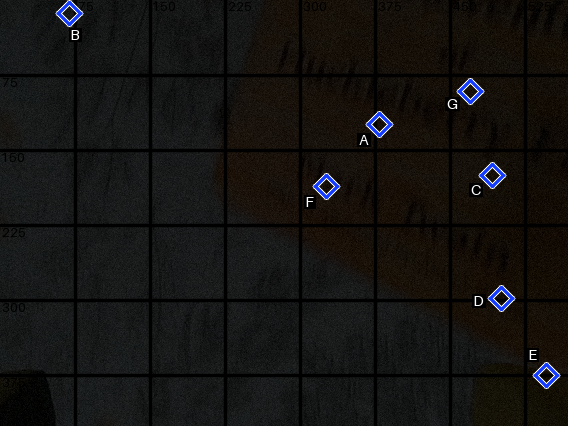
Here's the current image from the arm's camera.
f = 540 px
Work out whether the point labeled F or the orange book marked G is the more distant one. the point labeled F
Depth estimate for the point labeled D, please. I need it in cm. 11.5 cm
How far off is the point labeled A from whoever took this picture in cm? 12.1 cm
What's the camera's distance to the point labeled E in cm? 8.8 cm
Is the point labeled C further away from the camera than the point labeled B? no
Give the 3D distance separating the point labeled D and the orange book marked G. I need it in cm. 4.3 cm
